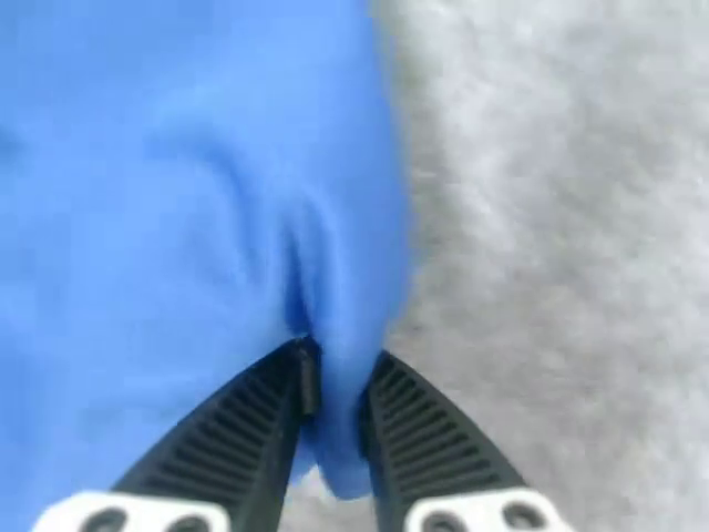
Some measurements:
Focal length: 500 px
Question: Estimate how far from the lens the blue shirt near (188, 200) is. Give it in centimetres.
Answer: 13.3 cm

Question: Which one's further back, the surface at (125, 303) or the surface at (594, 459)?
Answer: the surface at (594, 459)

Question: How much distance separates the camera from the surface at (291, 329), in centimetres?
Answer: 13.5 cm

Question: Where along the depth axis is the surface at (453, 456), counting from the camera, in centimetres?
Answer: 8.8 cm

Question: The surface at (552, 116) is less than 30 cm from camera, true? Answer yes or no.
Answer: yes

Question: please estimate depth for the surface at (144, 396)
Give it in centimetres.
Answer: 13.9 cm

